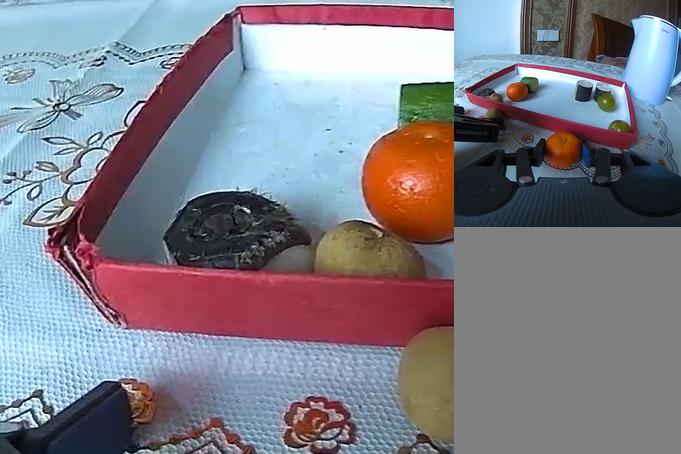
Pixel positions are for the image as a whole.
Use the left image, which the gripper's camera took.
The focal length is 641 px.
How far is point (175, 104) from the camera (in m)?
0.25
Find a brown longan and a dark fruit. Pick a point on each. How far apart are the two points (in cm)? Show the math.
Brown longan: pixel (367, 254), depth ≈ 16.8 cm
Dark fruit: pixel (233, 228), depth ≈ 18.3 cm
Difference in the image plane ≈ 3.8 cm
Depth difference = 18.3 - 16.8 = 1.5 cm
Straight-line distance = √(difference in the image plane² + depth difference²) = √(3.8² + 1.5²) = 4.1 cm
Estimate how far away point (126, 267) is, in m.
0.16
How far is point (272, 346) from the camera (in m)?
0.18
